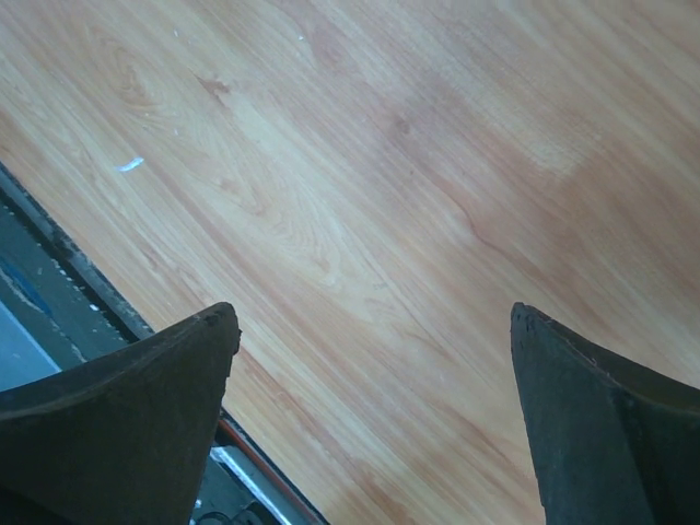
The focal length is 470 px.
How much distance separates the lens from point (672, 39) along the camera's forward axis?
14.6 centimetres

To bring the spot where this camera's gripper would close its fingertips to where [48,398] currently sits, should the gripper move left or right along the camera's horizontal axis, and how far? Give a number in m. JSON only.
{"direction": "left", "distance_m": 0.055}

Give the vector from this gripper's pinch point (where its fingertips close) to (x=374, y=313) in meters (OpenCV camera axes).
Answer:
(0.008, 0.010, 0.105)

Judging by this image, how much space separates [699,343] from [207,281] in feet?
0.900

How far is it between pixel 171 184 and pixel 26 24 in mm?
147

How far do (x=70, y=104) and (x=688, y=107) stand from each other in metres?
0.356

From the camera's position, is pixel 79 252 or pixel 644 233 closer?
pixel 644 233

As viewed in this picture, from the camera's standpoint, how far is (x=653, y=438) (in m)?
0.062

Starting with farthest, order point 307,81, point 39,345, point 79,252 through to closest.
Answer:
1. point 39,345
2. point 79,252
3. point 307,81

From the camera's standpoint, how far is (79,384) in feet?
0.290

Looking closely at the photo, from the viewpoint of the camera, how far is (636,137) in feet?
0.528

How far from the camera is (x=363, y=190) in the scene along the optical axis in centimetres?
23.0

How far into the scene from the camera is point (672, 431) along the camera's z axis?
0.058 m

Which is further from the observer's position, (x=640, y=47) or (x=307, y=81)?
(x=307, y=81)

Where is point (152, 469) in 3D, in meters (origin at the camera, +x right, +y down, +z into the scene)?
(-0.041, 0.043, 0.100)

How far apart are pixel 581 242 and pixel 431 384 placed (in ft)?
0.366

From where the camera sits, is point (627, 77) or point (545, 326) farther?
point (627, 77)

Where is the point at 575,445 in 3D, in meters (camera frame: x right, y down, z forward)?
(0.045, 0.037, 0.090)

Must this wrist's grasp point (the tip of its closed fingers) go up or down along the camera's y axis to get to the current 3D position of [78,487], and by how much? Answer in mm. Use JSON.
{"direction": "down", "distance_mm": 19}

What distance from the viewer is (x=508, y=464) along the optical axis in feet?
0.797

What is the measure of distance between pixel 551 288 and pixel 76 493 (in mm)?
179

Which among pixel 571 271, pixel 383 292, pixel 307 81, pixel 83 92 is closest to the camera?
pixel 571 271

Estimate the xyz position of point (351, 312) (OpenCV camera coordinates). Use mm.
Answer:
(2, 28, 262)

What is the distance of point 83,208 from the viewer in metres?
0.366

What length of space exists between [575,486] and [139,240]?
1.063 ft

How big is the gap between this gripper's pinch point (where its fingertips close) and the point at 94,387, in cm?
8.1

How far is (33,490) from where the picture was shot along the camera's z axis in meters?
0.069
